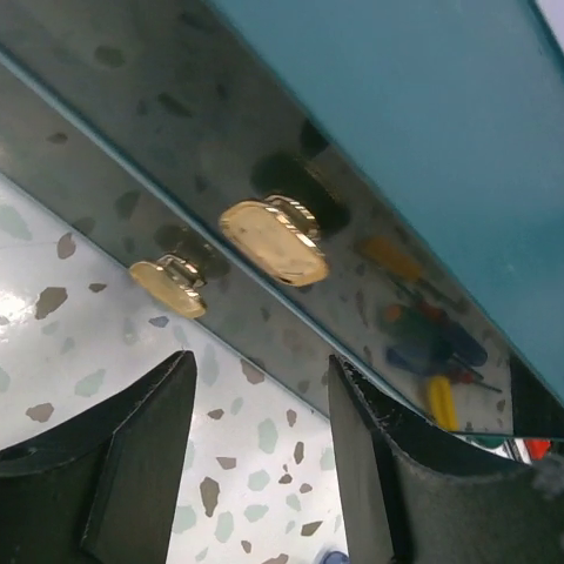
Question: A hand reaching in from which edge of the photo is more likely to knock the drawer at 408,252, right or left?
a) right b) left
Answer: a

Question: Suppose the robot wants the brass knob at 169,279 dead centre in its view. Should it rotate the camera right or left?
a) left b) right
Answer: a

